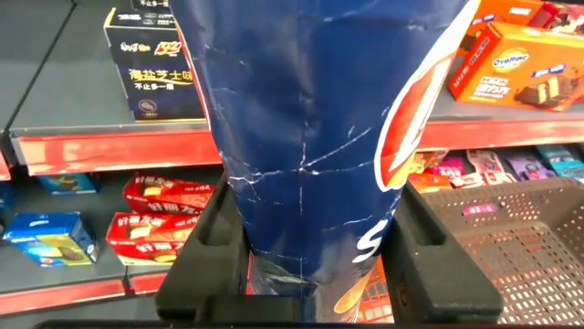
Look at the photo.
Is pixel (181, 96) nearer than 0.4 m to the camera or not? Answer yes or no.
Yes.
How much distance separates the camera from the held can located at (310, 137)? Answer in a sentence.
The depth of the held can located at (310, 137) is 0.054 m.
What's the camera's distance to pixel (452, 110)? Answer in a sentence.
The camera is separated from pixel (452, 110) by 0.410 m.
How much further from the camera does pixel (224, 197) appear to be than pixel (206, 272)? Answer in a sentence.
Taking pixel (206, 272) as the reference, pixel (224, 197) is farther away by 0.028 m.
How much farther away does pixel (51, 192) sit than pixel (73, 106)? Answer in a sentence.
Pixel (51, 192) sits deeper in the scene than pixel (73, 106), by 0.380 m.
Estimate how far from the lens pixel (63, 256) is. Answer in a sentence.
The camera sees pixel (63, 256) at a depth of 0.567 m.
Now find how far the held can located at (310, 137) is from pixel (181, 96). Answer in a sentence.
As the crow flies, pixel (181, 96) to the held can located at (310, 137) is 0.269 m.
